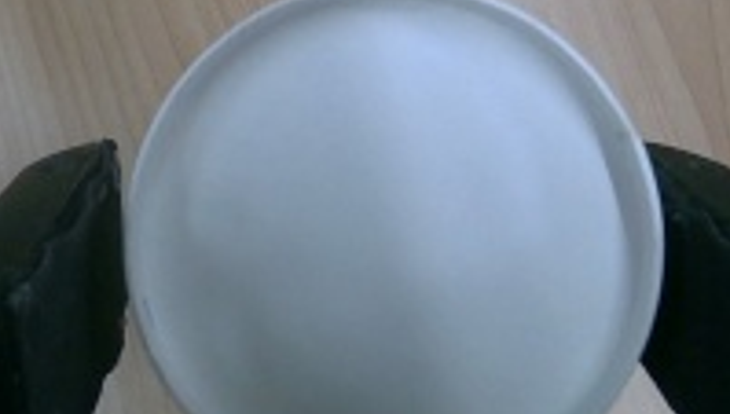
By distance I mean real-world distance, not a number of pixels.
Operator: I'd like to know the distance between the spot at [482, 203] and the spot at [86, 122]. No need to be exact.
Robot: Best guess: 21 centimetres.
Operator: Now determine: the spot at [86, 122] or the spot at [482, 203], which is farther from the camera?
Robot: The spot at [86, 122].
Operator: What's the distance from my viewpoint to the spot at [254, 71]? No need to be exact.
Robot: 8 centimetres.
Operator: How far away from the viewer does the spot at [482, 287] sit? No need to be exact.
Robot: I'd say 8 centimetres.
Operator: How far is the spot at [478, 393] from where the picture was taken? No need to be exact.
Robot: 8 centimetres from the camera.
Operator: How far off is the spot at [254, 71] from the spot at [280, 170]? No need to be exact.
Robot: I get 1 centimetre.
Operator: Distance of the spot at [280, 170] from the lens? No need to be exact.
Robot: That's 8 centimetres.
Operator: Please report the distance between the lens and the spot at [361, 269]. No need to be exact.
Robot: Its depth is about 8 centimetres.
